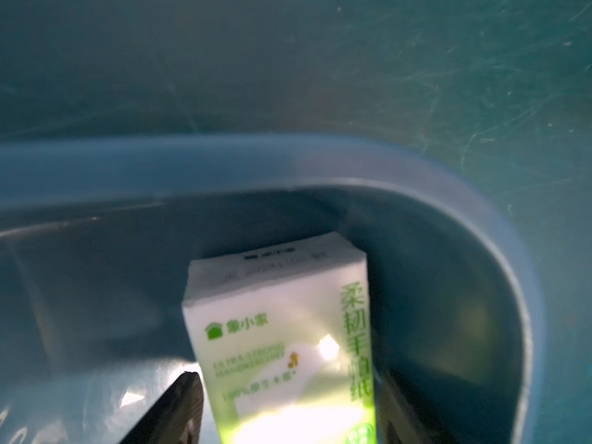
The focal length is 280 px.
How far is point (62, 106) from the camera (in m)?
0.079
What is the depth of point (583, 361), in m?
0.181
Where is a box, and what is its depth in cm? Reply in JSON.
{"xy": [276, 305], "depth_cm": 8.0}
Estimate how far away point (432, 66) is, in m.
0.105
